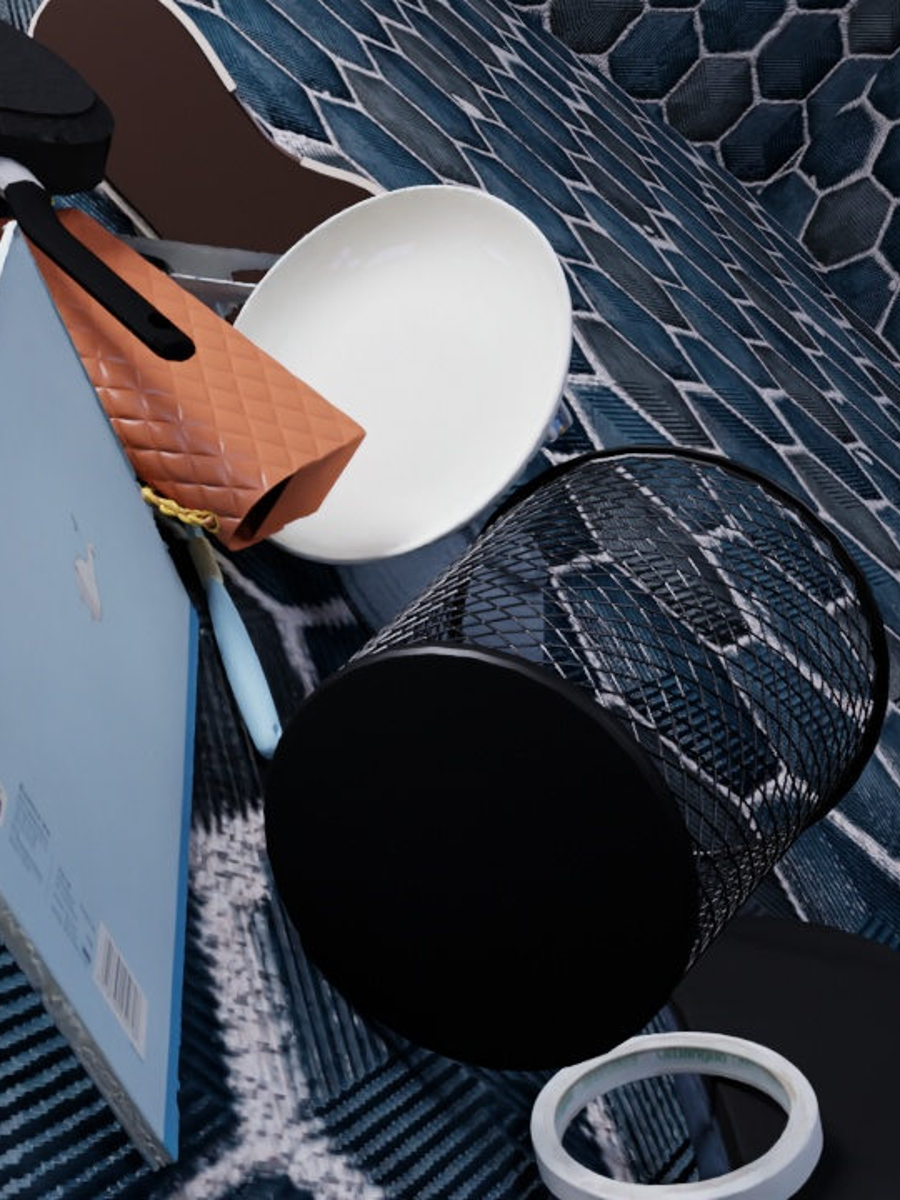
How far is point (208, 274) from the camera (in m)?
0.763
